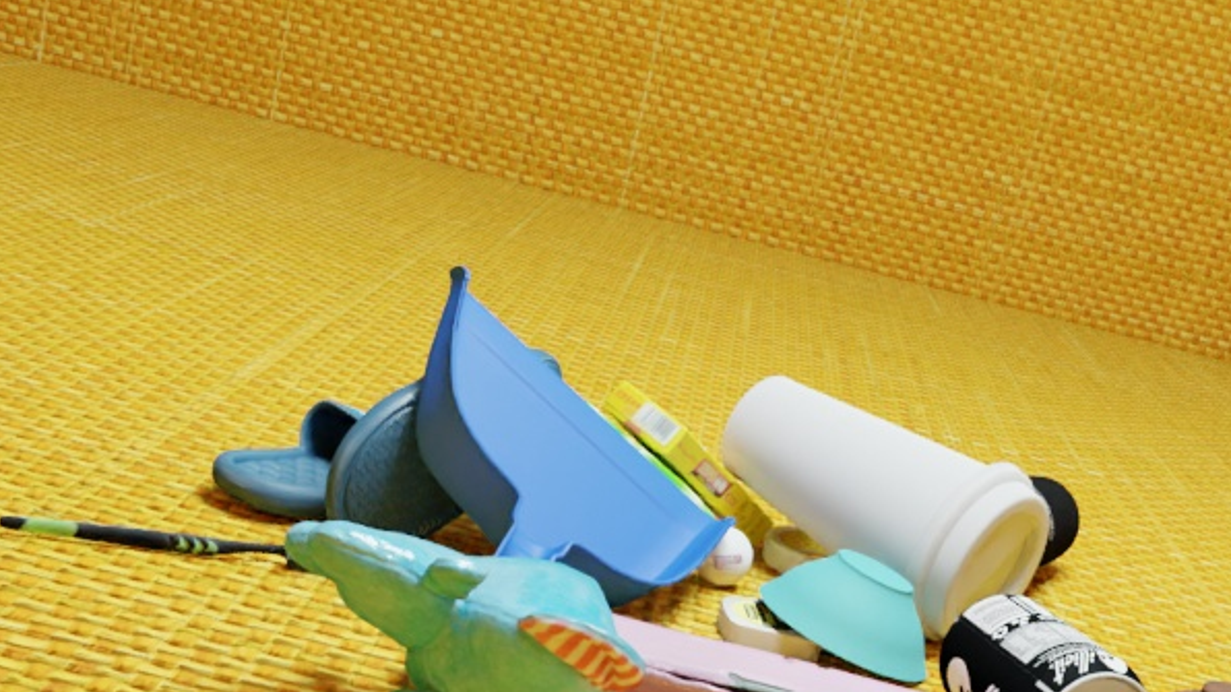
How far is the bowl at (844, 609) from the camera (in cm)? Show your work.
Opposite edges: (759, 591), (927, 674)
Actual size across the view: about 12.0 cm
Apparent size = sqrt((927 - 759)^2 + (674 - 591)^2) = 187 px
Focal length: about 1900 px
Depth = focal length * actual size / apparent size = 1900 * 12.0 / 187 = 121.9 cm
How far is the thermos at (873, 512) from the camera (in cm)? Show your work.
Opposite edges: (763, 378), (1021, 592)
Actual size across the view: about 23.4 cm
Apparent size = sqrt((1021 - 763)^2 + (592 - 378)^2) = 335 px
Depth = focal length * actual size / apparent size = 1900 * 23.4 / 335 = 132.7 cm
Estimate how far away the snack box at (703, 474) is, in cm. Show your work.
Opposite edges: (614, 390), (768, 532)
Actual size across the view: about 15.1 cm
Apparent size = sqrt((768 - 614)^2 + (532 - 390)^2) = 209 px
Depth = focal length * actual size / apparent size = 1900 * 15.1 / 209 = 137.3 cm
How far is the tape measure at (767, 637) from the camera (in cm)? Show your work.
Opposite edges: (716, 622), (818, 647)
Actual size across the view: about 6.7 cm
Apparent size = sqrt((818 - 716)^2 + (647 - 622)^2) = 105 px
Depth = focal length * actual size / apparent size = 1900 * 6.7 / 105 = 121.2 cm
